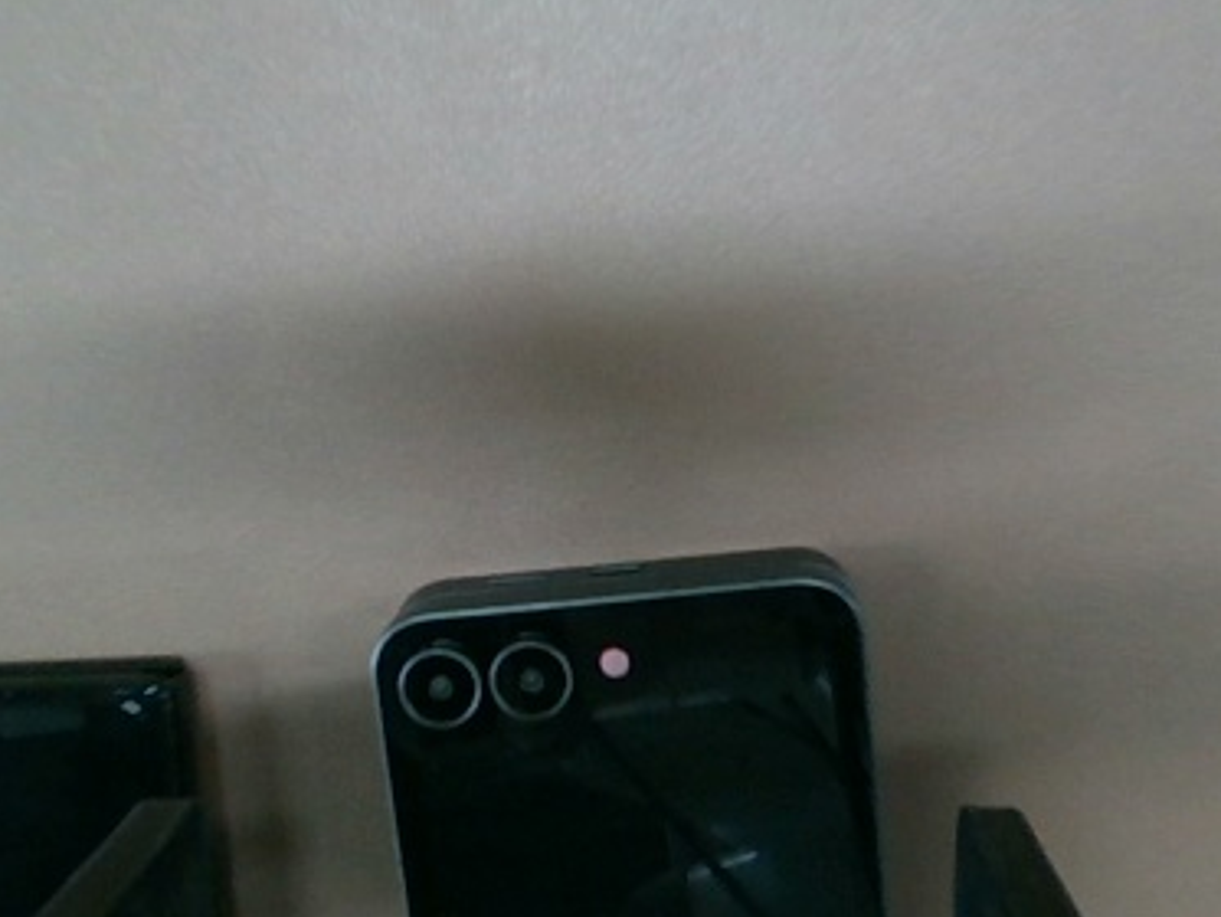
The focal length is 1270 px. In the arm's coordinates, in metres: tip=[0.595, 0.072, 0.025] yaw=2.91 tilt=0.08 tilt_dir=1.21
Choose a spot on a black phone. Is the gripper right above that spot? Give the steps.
Black phone: at (630, 748)
Where the gripper would land: (593, 770)
Error right in the image ≈ 0.006 m
Error up in the image ≈ 0.002 m
Image right, in the arm's axes = (cos(yaw), sin(yaw)) = (cos(2.91), sin(2.91)) = (-0.973, 0.230)
Image up, in the arm's axes = (-sin(yaw), cos(yaw)) = (-0.230, -0.973)
Move = error right × image right + error up × image up = 0.006 × (-0.973, 0.230) + 0.002 × (-0.230, -0.973) = (-0.006, -0.001) m
New position = tip + move = (0.595, 0.072) + (-0.006, -0.001) = (0.589, 0.071) m
Distance to move = √((-0.006)² + (-0.001)²) = 0.006 m
Lined up (within 0.02 m)? 0.006 < 0.02, so yes
